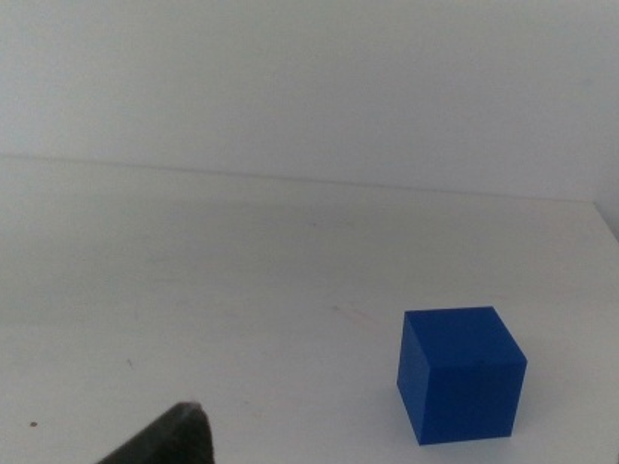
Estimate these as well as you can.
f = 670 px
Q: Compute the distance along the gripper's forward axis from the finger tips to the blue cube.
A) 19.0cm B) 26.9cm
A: A) 19.0cm
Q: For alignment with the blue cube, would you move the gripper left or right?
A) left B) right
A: B) right
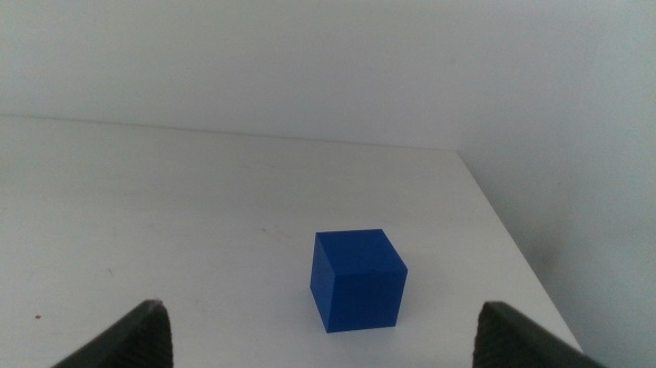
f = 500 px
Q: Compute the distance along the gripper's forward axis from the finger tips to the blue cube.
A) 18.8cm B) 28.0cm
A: A) 18.8cm
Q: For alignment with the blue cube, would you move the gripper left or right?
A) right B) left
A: A) right
